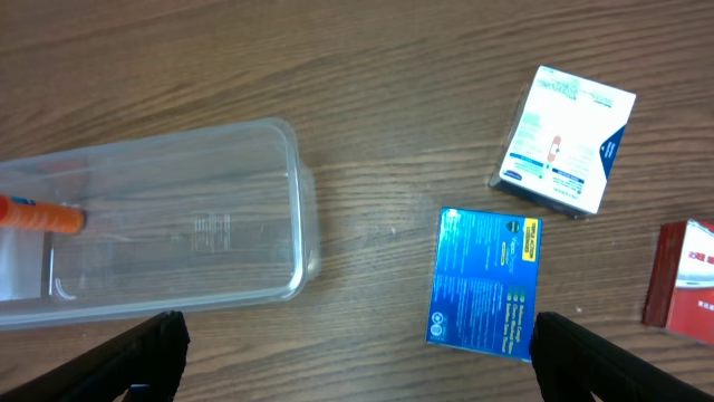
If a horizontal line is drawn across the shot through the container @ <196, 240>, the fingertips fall below it.
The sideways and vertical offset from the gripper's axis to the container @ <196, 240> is 6 inches to the left and 5 inches down.
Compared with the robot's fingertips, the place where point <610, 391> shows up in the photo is lower.
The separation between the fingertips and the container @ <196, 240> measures 12 inches.
